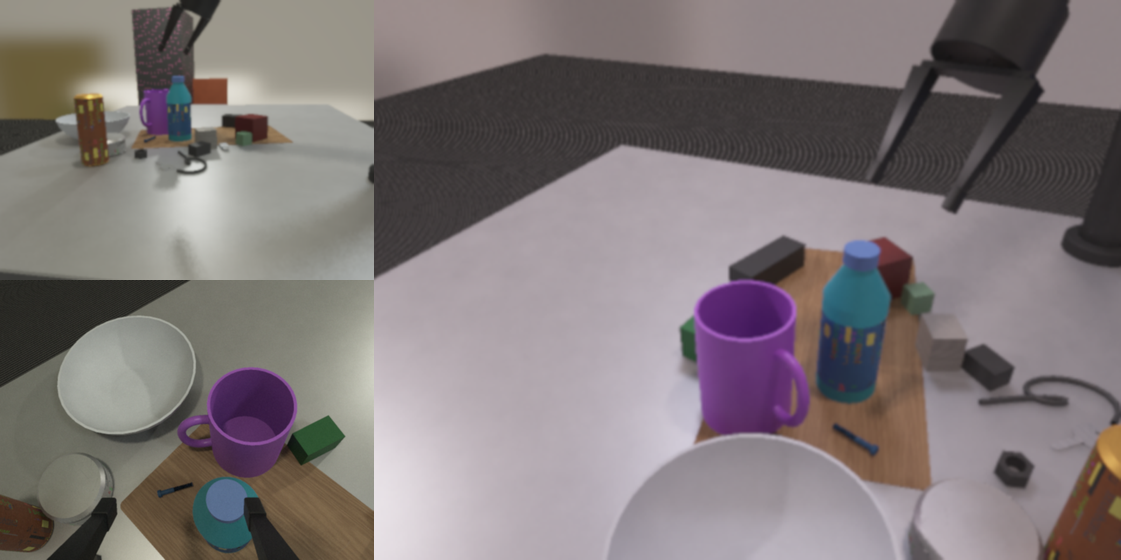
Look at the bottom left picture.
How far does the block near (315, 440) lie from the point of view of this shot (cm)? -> 35.5 centimetres
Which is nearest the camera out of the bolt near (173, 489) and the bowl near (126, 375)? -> the bolt
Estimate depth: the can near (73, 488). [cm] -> 36.8 centimetres
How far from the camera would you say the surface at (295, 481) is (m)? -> 0.375 metres
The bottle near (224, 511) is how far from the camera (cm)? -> 22.2 centimetres
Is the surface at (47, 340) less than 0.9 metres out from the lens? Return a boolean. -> false
